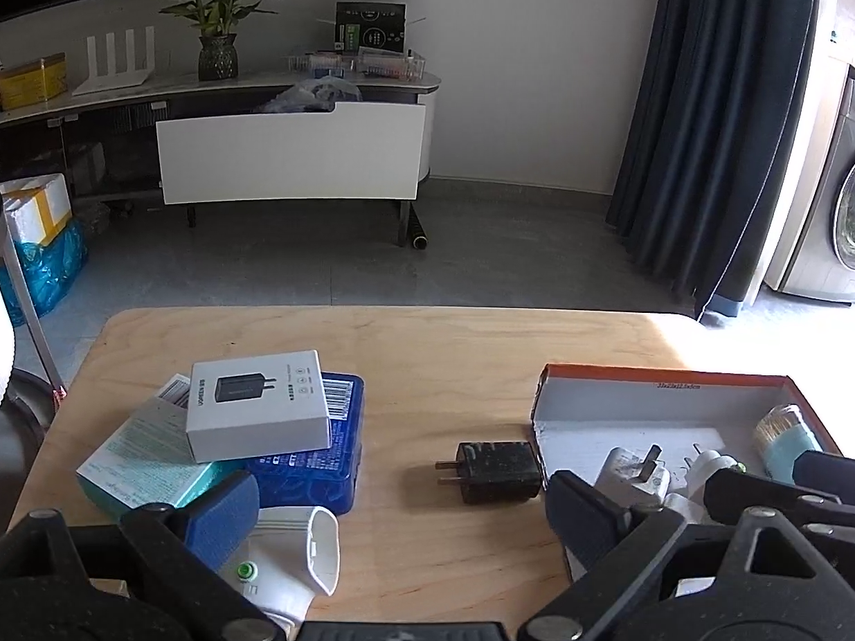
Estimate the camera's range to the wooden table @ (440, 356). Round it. The camera is 38 cm from the wooden table.
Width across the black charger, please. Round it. My estimate is 5 cm.
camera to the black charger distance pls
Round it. The camera is 28 cm from the black charger.
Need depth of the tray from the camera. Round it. Roughly 32 cm.
